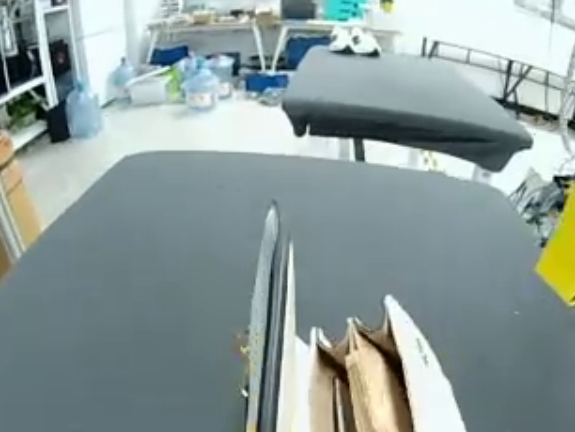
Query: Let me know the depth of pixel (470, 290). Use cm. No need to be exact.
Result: I'd estimate 41 centimeters.
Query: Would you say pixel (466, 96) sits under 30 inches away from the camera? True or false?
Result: False.
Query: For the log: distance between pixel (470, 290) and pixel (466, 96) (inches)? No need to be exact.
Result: About 42 inches.
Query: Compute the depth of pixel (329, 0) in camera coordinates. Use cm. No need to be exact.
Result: 396 centimeters from the camera.
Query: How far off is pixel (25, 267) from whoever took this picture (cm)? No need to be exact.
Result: Roughly 42 centimeters from the viewpoint.
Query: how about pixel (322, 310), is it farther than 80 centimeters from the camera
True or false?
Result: False.
